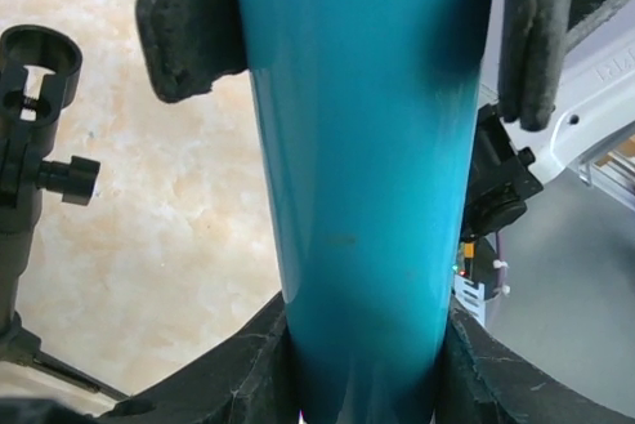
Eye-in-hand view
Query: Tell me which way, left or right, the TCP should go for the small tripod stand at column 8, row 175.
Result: left
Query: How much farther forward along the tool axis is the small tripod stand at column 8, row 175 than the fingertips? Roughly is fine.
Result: 5 cm
